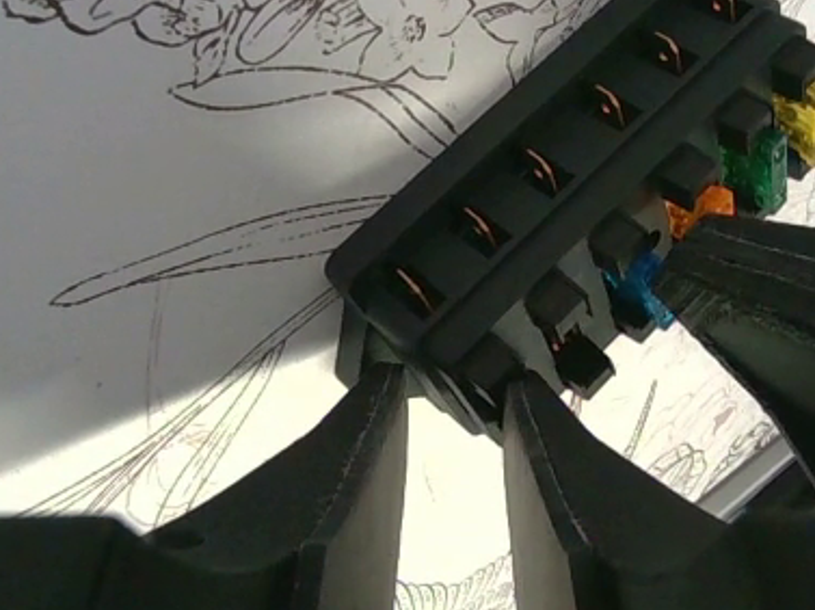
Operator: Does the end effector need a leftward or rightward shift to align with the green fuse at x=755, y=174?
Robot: right
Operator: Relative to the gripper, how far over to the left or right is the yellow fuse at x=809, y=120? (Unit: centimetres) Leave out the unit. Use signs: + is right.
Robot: 7.1
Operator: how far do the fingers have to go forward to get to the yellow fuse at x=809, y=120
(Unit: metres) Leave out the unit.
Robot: 0.042
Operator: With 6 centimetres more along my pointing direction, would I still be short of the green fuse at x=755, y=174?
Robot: No.
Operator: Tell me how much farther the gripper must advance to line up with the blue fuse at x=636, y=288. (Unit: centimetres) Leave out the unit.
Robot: 1.2
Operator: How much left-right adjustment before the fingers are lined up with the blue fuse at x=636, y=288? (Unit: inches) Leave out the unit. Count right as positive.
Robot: 1.5
